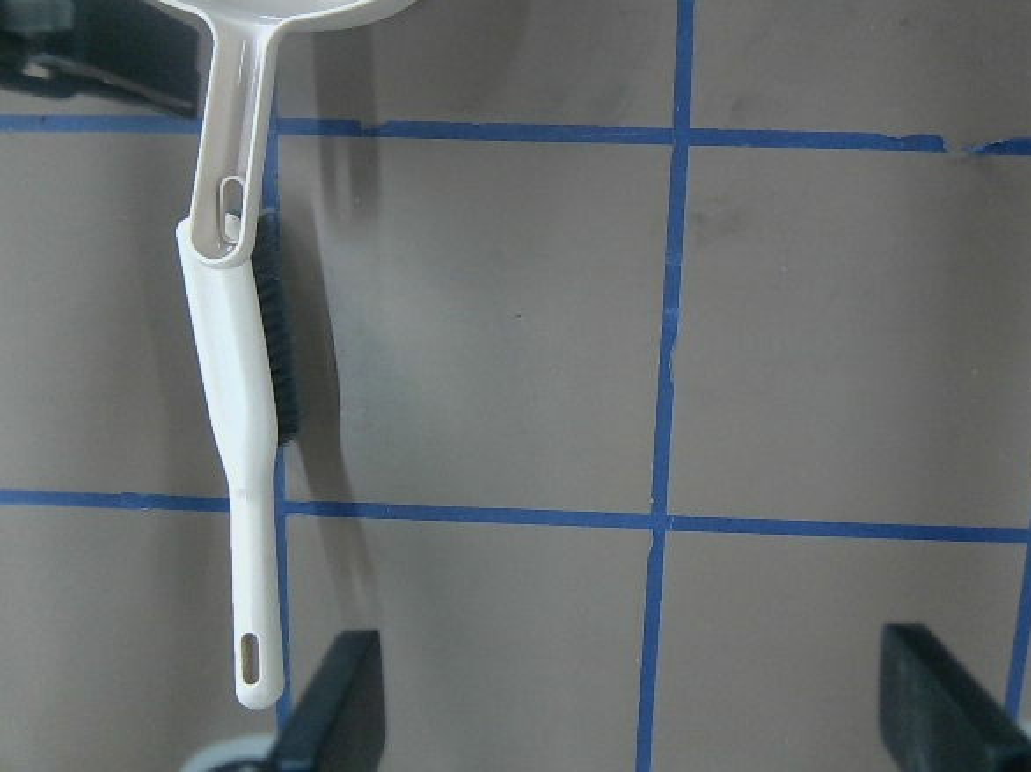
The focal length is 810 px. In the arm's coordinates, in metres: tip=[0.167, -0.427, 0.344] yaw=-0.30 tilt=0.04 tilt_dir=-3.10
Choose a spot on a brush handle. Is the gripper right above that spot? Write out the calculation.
Brush handle: at (220, 292)
Spot straight below the gripper: (610, 384)
Error right in the image ≈ -0.214 m
Error up in the image ≈ 0.060 m
Image right, in the arm's axes = (cos(yaw), sin(yaw)) = (cos(-0.30), sin(-0.30)) = (0.955, -0.296)
Image up, in the arm's axes = (-sin(yaw), cos(yaw)) = (0.296, 0.955)
Move = error right · image right + error up · image up = -0.214 · (0.955, -0.296) + 0.060 · (0.296, 0.955) = (-0.187, 0.121) m
Goal = tip + move = (0.167, -0.427) + (-0.187, 0.121) = (-0.020, -0.306) m
Distance to move = √((-0.187)² + 0.121²) = 0.223 m
Lined up (within 0.02 m)? 0.223 ≥ 0.02, so no
